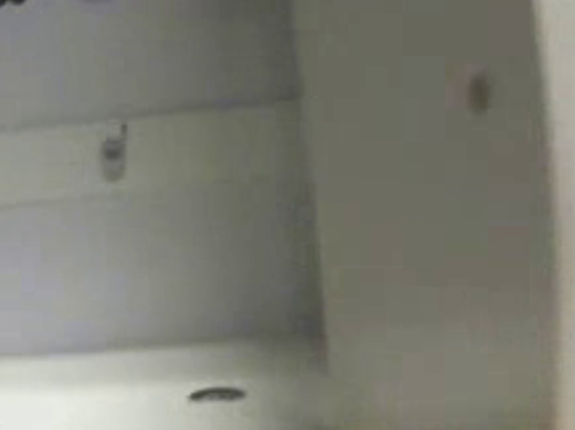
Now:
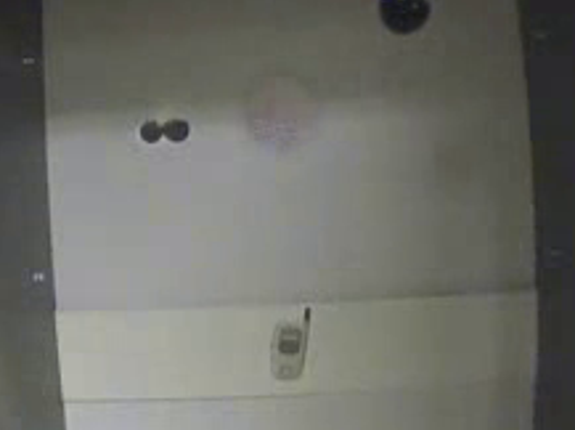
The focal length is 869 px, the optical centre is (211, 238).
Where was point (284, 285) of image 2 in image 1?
[107, 106]
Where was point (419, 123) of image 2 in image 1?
out of view
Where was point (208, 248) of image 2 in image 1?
[45, 84]
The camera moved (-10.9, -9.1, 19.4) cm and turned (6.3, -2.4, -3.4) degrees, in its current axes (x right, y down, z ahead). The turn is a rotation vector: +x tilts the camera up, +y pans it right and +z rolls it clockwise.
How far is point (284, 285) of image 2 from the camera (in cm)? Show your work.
In image 1: (107, 106)
Lens distortion: too large to triangulate
Depth ≈ 60.2 cm
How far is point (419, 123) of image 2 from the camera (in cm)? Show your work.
In image 1: out of view, so can't triangulate
Depth ≈ 59.0 cm
